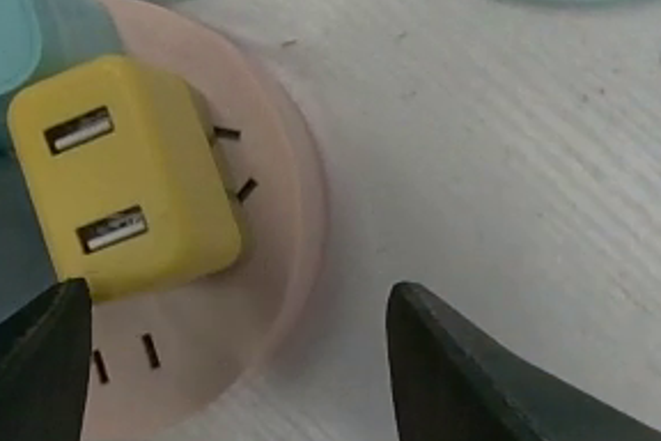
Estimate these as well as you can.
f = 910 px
* **dist the teal plug at (x=21, y=26) to the yellow cube socket at (x=113, y=136):** 1 inch
* **the yellow cube socket at (x=113, y=136) z-depth:** 6 inches
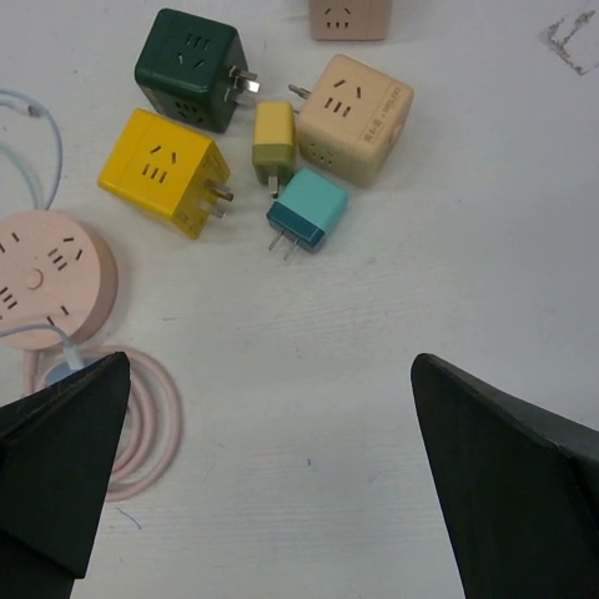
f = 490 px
* **dist the blue plug at (x=307, y=211) to the yellow cube socket at (x=162, y=167):** 4 inches
* **the yellow cube socket at (x=162, y=167) z-depth:** 12 inches
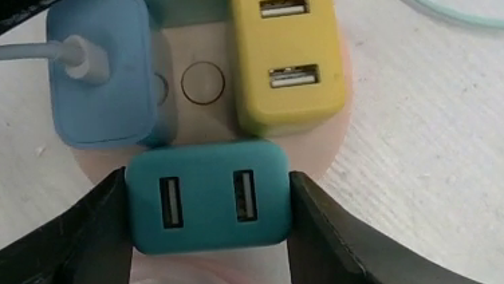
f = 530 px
* **dist the blue plug at (x=122, y=111) to the yellow two-port plug at (x=290, y=85):** 2 inches
* **the teal two-port plug at (x=209, y=196) z-depth:** 5 inches
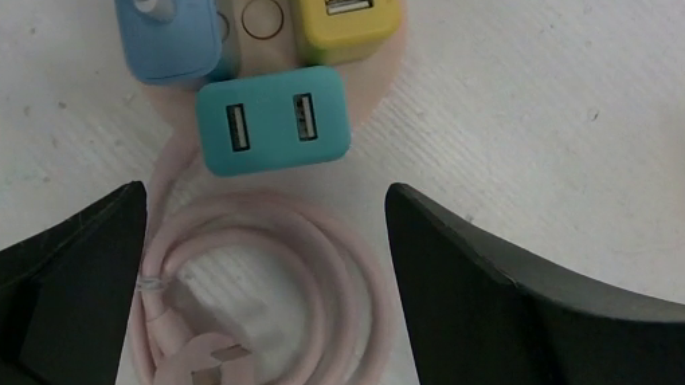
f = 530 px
* **the teal two-port plug at (x=278, y=121) z-depth:** 6 inches
